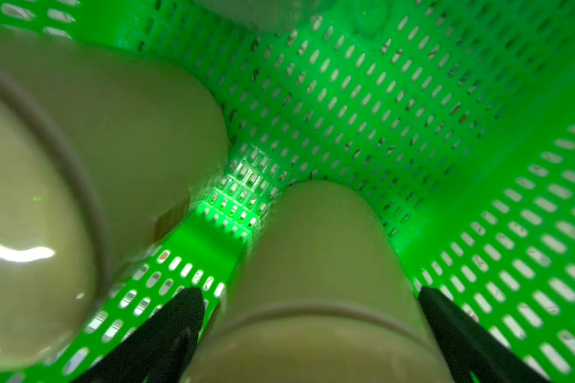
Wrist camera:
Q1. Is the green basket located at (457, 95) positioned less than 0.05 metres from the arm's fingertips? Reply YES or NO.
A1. NO

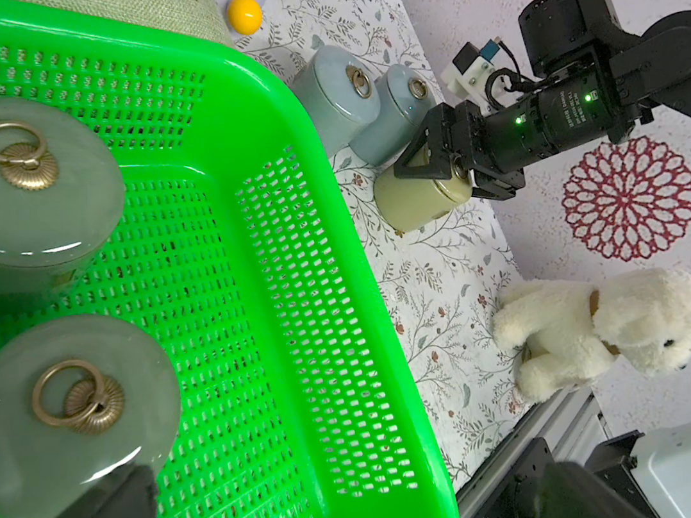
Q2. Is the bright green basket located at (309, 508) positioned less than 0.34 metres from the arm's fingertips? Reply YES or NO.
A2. YES

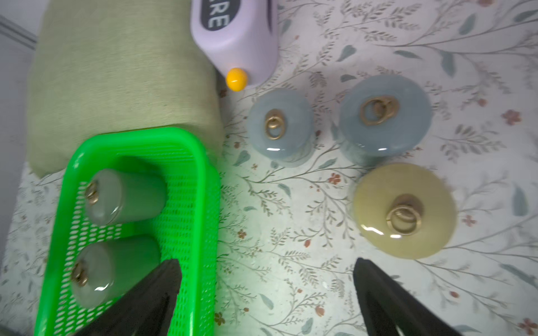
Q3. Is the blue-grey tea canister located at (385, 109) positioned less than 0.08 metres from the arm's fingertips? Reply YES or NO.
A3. NO

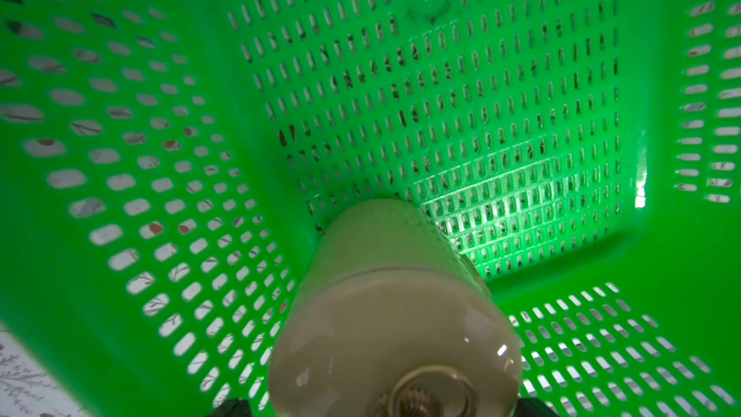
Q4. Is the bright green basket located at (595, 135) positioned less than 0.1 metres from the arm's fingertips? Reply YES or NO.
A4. NO

